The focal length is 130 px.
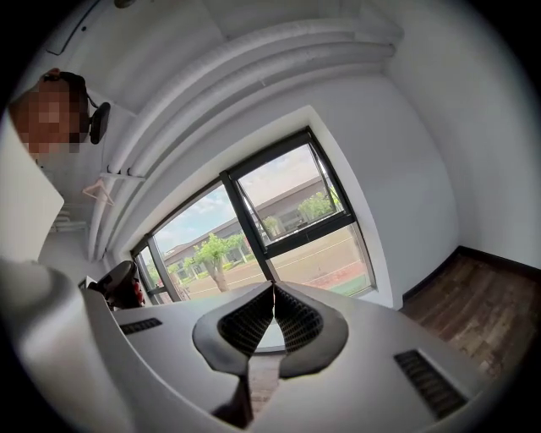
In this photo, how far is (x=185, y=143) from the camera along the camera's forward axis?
2.703ft

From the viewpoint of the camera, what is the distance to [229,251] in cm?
127.0

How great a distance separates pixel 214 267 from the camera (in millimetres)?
1335

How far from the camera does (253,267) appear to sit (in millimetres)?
1226

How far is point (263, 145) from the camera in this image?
102.2 cm

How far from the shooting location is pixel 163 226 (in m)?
1.424

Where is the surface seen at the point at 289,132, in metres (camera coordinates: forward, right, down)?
(0.977, 0.139, -0.744)

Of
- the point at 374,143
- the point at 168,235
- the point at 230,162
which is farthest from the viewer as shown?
the point at 168,235

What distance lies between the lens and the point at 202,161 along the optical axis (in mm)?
882

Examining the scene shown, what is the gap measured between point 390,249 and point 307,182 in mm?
842

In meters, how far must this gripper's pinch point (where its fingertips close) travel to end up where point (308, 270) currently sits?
1.200

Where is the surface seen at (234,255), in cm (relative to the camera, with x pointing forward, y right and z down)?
(126.1, -40.1, 38.9)

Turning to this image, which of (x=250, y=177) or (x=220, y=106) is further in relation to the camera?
(x=250, y=177)

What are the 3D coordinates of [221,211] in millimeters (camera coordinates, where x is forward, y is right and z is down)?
(1244, -524, -66)

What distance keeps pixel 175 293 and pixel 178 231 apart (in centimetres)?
101.5

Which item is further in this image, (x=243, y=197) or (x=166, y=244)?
(x=166, y=244)

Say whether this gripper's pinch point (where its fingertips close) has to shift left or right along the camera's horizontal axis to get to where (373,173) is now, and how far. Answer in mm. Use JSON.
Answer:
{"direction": "right", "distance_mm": 643}

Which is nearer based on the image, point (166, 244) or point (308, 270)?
point (308, 270)

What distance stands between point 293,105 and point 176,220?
173.0 cm

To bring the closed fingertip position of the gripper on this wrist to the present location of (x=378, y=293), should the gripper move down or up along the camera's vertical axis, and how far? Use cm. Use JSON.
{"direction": "down", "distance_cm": 67.9}

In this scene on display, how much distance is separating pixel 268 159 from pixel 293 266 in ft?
3.364

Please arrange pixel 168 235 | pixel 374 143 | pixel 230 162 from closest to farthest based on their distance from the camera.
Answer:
pixel 374 143, pixel 230 162, pixel 168 235

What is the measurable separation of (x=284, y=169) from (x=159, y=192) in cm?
124.9

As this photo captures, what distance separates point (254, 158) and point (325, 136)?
617 mm

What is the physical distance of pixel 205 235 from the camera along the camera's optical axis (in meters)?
1.317

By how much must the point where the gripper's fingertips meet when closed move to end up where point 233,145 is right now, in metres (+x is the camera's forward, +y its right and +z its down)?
(0.725, -0.281, -0.586)

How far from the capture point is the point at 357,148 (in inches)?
26.58
